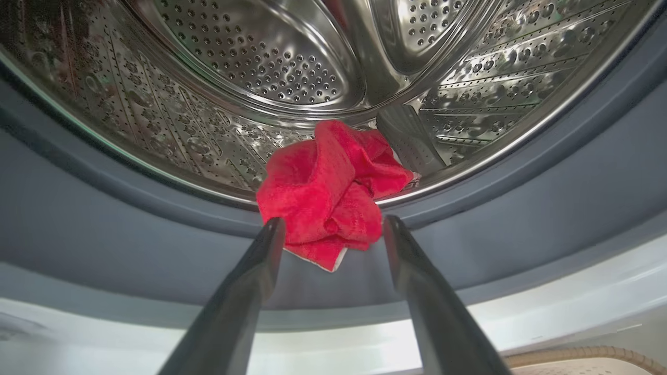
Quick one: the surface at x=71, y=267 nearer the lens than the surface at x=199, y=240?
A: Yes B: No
A: Yes
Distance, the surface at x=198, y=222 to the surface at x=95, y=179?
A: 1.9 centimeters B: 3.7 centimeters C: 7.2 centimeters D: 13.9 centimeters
C: 7.2 centimeters
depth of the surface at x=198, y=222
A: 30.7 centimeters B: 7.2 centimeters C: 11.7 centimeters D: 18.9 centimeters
D: 18.9 centimeters
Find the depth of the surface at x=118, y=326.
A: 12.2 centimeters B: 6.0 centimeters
A: 12.2 centimeters
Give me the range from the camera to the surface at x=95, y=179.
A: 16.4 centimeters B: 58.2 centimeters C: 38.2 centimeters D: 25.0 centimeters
A: 16.4 centimeters
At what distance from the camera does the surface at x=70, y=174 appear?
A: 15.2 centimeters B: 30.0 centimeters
A: 15.2 centimeters
